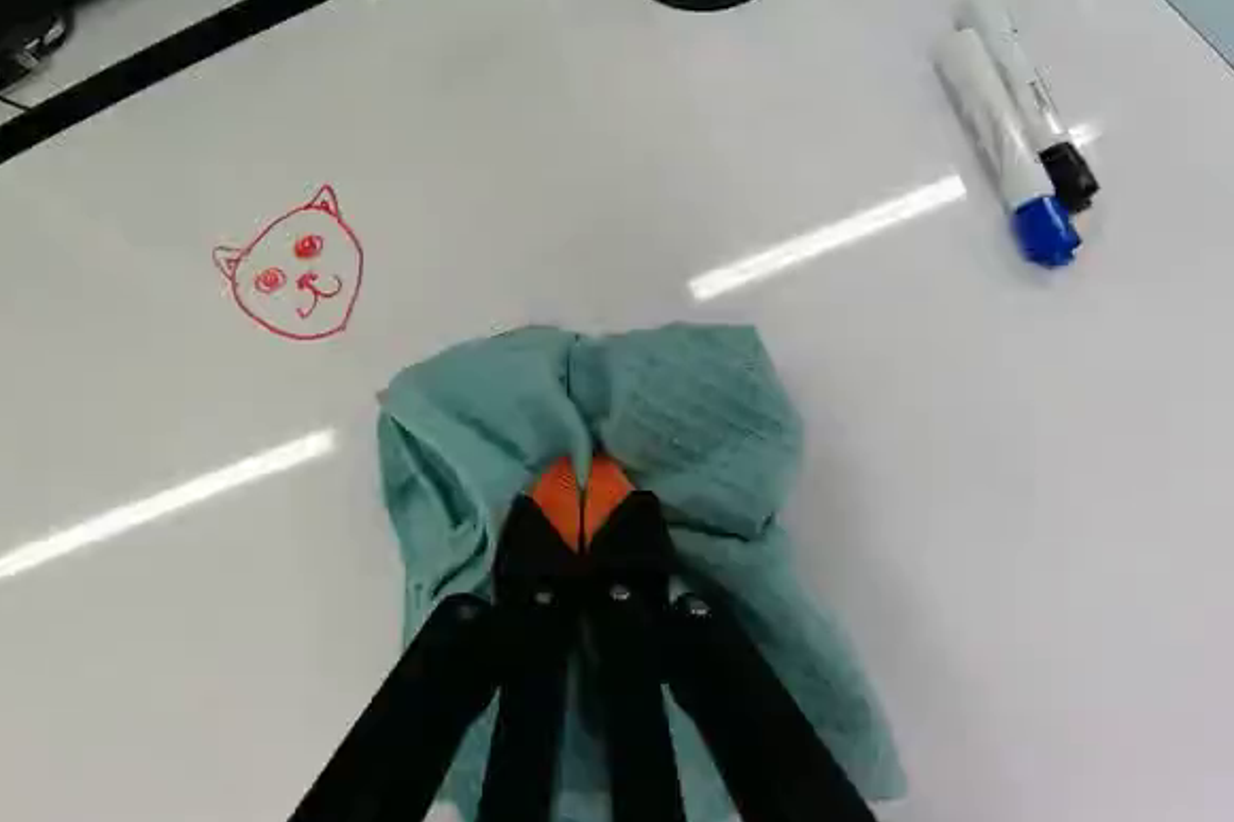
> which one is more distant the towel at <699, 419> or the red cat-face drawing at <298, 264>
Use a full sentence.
Ranking the towel at <699, 419> and the red cat-face drawing at <298, 264> by depth, the farther comes out as the red cat-face drawing.
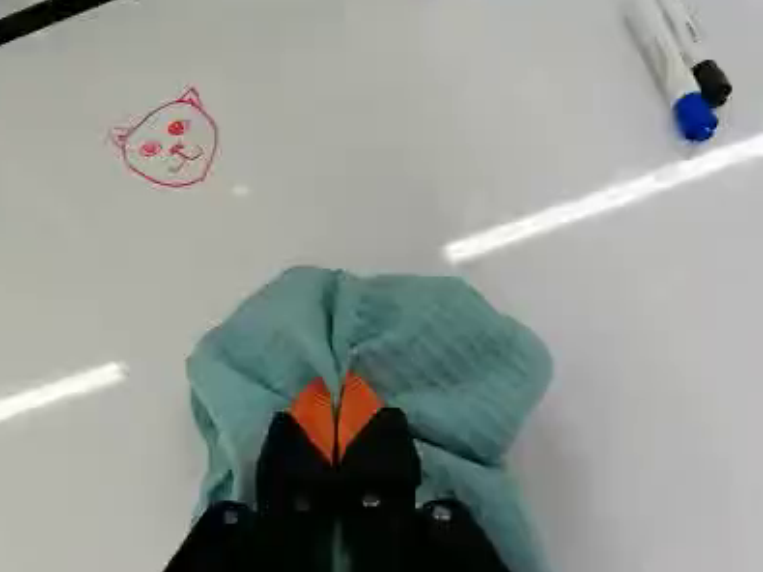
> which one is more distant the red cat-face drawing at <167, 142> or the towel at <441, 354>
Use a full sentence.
Ranking the red cat-face drawing at <167, 142> and the towel at <441, 354> by depth, the farther comes out as the red cat-face drawing.
